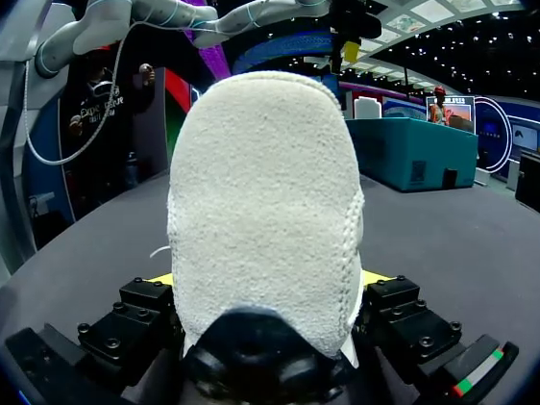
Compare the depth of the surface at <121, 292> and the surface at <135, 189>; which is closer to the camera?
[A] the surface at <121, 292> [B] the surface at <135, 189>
A
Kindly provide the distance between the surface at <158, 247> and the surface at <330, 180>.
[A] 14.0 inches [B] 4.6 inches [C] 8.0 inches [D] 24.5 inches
C
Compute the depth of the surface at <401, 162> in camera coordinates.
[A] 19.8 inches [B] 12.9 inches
B
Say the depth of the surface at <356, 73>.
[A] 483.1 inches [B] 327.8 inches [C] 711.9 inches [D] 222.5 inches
D
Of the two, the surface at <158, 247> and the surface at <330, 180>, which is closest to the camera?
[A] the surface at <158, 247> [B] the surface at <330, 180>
B
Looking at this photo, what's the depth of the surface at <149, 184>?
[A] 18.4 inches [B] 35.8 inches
A
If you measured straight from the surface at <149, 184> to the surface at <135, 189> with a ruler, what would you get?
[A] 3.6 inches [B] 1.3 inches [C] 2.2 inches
C
